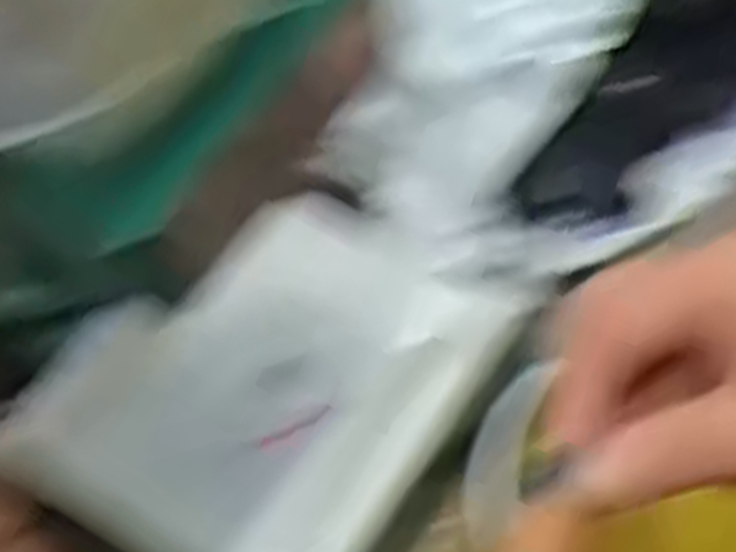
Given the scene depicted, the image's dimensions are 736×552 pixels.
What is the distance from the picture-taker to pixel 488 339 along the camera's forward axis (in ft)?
1.471

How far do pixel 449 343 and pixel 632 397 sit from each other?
3.87 inches

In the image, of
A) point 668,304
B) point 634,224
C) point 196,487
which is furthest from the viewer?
point 634,224

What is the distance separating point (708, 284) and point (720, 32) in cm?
21.7

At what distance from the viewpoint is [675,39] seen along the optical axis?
0.523 m

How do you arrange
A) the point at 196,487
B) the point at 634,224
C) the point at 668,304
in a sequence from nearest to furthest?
the point at 668,304 < the point at 196,487 < the point at 634,224

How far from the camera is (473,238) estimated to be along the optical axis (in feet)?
1.488

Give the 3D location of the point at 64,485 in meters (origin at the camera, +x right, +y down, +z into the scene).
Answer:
(-0.091, 0.063, 0.432)

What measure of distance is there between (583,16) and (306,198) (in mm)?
115

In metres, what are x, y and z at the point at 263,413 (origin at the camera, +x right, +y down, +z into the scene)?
(-0.032, 0.043, 0.440)

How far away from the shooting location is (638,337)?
0.338 metres

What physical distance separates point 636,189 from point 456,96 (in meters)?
0.079

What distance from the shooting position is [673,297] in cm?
33.1

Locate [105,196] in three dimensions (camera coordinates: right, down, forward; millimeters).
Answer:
(-52, -16, 289)

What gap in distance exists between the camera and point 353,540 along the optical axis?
42.0 cm

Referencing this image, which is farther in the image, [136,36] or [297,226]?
[297,226]

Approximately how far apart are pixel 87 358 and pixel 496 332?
0.129 metres

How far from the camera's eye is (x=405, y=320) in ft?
1.478

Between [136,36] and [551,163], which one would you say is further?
[551,163]

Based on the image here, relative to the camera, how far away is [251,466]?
1.418 ft

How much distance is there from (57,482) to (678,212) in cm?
22.9

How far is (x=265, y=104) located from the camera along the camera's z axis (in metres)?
0.295

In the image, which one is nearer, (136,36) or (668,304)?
(136,36)
